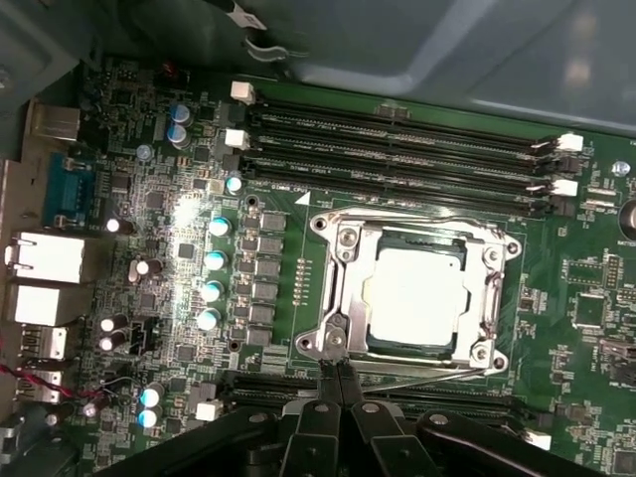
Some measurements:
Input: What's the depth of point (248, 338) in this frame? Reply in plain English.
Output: From the viewpoint of this photo, point (248, 338) is 17.7 cm away.
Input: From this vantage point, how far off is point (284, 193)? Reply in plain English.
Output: Point (284, 193) has a depth from the camera of 18.4 cm.
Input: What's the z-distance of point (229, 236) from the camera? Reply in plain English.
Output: The estimated depth of point (229, 236) from the camera is 18.2 cm.
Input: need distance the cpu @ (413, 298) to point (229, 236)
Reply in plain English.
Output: As the crow flies, the cpu @ (413, 298) to point (229, 236) is 9.0 cm.
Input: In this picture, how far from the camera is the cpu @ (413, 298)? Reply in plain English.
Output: Along the camera's viewing axis, the cpu @ (413, 298) is 18.1 cm out.
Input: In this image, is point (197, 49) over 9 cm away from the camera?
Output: Yes.
